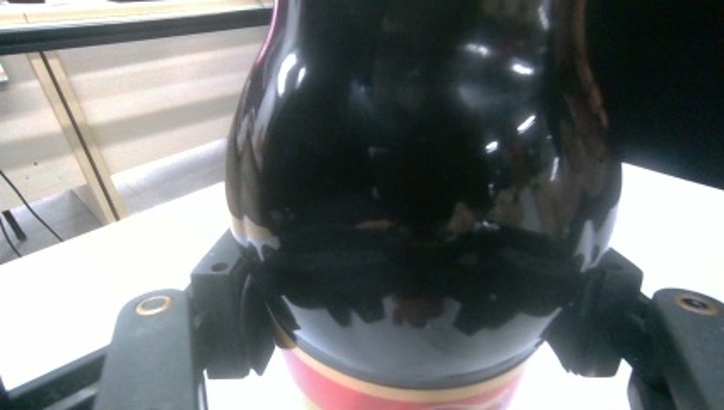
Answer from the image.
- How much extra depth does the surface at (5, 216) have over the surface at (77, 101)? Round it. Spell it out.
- Twenty-six centimetres.
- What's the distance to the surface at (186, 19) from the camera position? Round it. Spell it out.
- Ninety centimetres.
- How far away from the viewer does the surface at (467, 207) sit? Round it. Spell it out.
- Five centimetres.
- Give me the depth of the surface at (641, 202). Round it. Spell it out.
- Thirty-four centimetres.
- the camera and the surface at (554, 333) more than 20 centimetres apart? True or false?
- False.
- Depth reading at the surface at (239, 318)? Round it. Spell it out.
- Eight centimetres.
